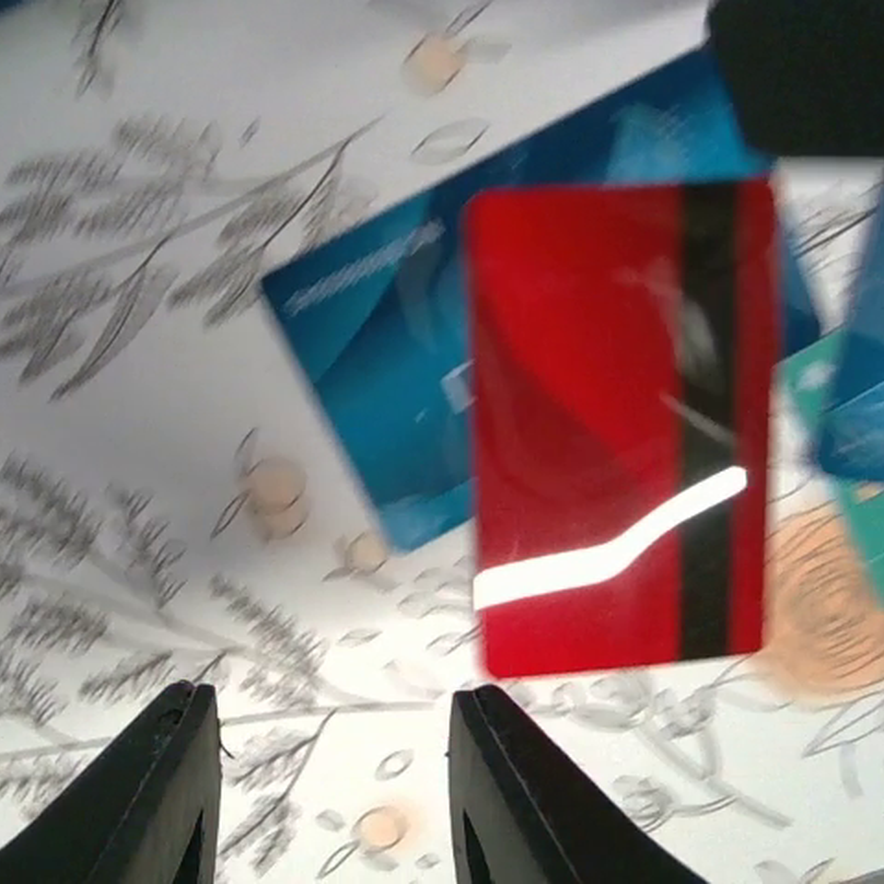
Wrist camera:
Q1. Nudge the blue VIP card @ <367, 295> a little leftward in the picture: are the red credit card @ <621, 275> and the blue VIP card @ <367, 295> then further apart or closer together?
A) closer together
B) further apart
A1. B

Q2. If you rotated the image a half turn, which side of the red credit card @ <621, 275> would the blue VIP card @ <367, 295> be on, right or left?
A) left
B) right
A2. B

